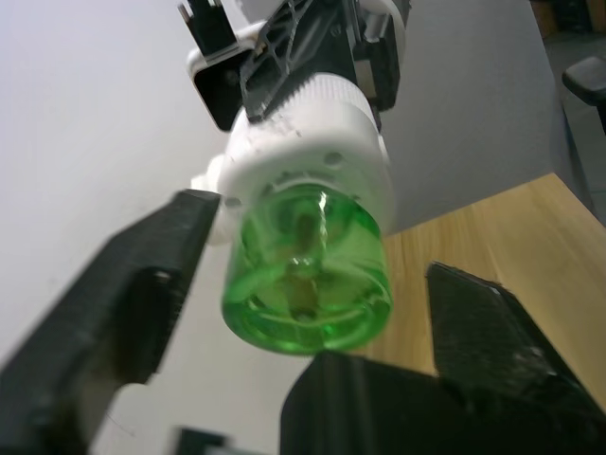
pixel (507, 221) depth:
46.7 cm
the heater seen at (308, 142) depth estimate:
10.6 cm
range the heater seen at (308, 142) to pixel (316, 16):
7.0 cm
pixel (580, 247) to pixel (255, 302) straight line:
38.0 cm
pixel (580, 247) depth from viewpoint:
35.8 cm
